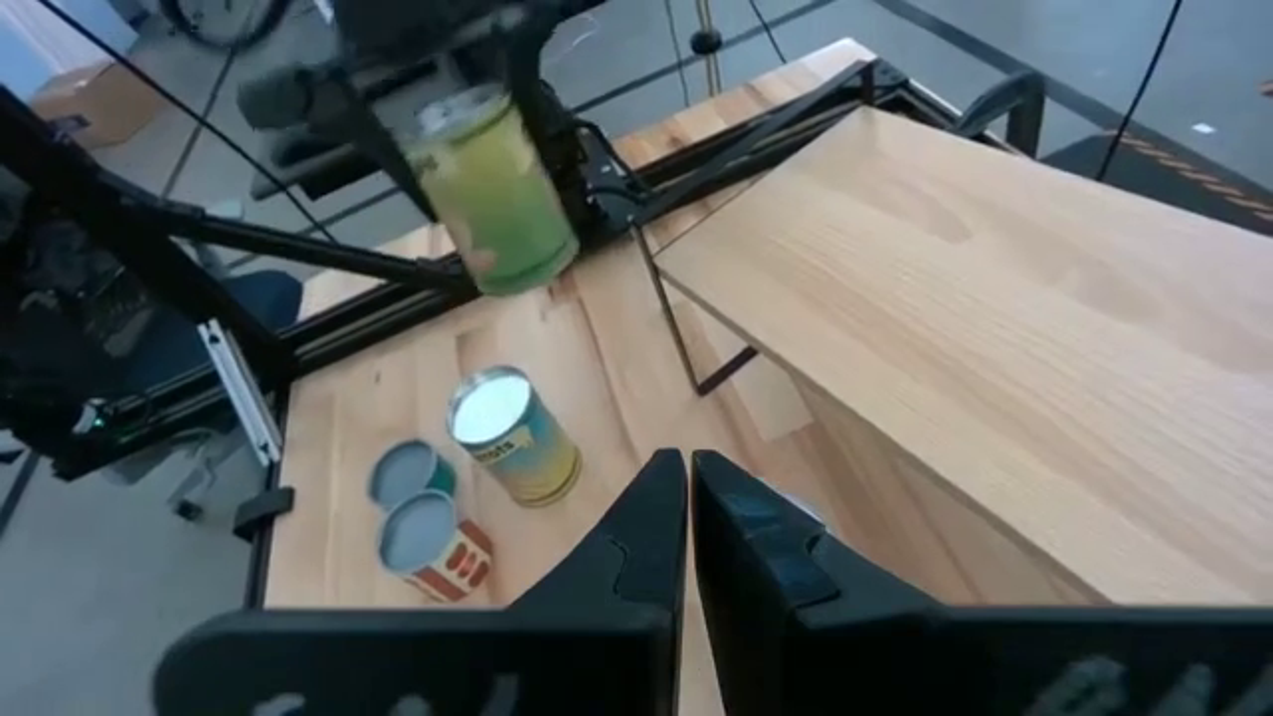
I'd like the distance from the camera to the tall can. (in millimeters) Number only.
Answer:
331
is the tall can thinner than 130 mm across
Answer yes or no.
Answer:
yes
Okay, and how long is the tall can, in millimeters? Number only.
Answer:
106
